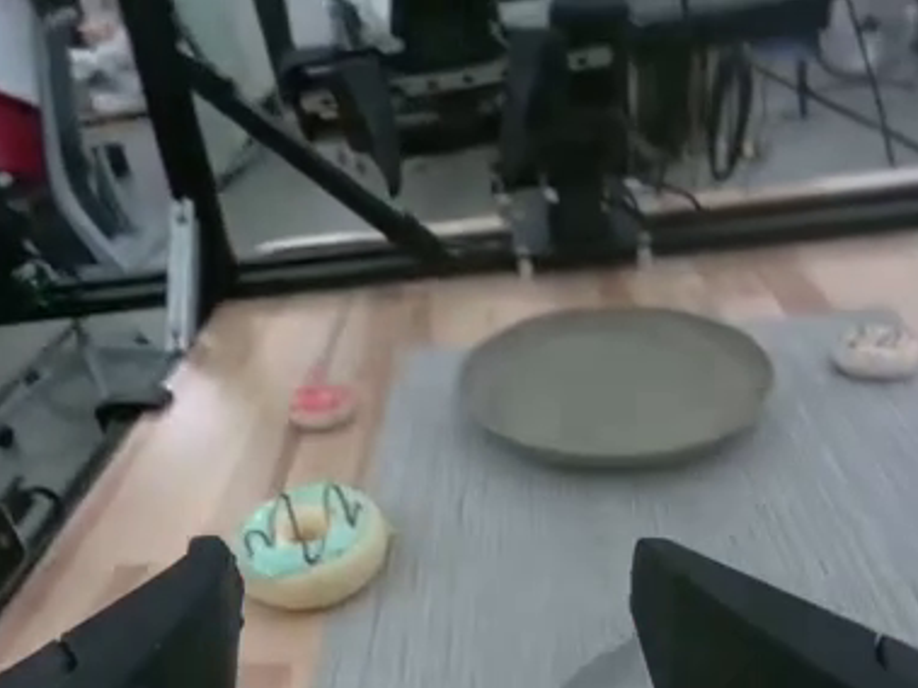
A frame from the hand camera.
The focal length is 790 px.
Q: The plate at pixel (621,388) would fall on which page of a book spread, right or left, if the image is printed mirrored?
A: left
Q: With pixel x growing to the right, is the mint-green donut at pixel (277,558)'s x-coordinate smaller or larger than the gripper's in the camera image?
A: smaller
